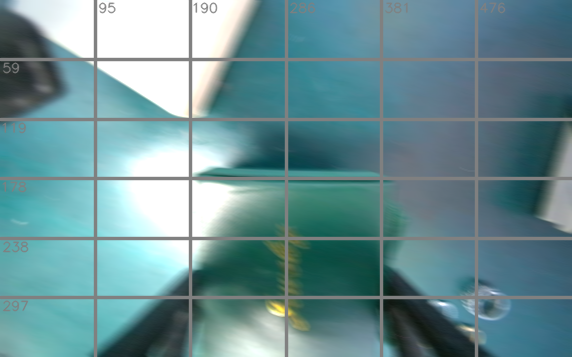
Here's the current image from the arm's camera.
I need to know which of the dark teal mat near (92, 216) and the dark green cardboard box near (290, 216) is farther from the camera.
the dark teal mat

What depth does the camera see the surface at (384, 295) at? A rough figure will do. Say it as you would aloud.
ninety millimetres

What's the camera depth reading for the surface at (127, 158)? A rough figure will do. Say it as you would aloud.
one hundred thirty-nine millimetres

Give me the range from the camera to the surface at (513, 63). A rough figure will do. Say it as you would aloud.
one hundred thirty-four millimetres

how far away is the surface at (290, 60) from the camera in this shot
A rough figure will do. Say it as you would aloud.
one hundred thirty-two millimetres

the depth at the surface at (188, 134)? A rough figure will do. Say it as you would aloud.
one hundred thirty-seven millimetres

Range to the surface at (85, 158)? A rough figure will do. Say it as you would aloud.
one hundred thirty-eight millimetres

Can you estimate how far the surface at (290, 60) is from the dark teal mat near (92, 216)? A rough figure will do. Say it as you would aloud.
one hundred seventy-two millimetres

